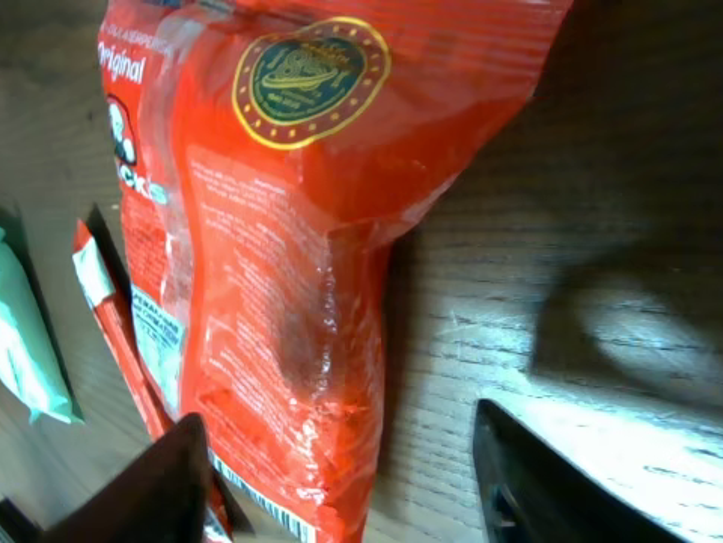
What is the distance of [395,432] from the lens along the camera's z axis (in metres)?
0.134

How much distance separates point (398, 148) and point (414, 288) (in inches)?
1.99

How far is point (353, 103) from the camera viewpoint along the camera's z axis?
7.3 cm

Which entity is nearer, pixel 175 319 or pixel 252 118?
pixel 252 118

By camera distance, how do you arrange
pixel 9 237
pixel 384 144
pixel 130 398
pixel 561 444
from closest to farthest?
pixel 384 144 → pixel 561 444 → pixel 130 398 → pixel 9 237

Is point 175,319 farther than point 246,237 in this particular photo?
Yes

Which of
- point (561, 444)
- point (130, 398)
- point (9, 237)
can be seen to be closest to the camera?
point (561, 444)

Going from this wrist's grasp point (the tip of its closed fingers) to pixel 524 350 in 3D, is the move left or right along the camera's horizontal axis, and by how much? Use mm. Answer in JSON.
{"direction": "right", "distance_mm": 41}

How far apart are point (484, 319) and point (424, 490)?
0.187ft

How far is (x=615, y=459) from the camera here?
10.1cm

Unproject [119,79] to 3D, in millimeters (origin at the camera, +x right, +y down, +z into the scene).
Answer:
(-55, -44, 107)

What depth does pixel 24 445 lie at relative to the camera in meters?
0.405

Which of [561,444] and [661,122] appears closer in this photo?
[661,122]

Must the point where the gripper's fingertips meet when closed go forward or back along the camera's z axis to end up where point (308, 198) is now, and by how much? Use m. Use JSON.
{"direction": "back", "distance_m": 0.019}

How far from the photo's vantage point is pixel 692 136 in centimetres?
7.8

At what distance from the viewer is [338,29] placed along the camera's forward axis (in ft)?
0.272

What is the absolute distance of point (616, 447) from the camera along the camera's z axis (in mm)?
100

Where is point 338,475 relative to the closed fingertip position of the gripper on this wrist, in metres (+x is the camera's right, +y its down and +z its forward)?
(0.002, 0.009, 0.010)

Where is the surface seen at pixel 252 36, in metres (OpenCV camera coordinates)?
(-0.020, -0.042, 0.085)

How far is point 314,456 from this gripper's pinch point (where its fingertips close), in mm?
10

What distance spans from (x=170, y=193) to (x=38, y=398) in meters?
0.251

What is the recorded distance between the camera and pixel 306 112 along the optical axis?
7.5 centimetres

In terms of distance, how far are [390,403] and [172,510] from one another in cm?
6.8

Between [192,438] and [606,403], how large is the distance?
0.079 meters

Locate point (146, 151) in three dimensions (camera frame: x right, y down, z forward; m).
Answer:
(-0.047, -0.026, 0.105)

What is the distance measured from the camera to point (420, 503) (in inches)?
5.37

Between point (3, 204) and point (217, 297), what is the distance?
236mm
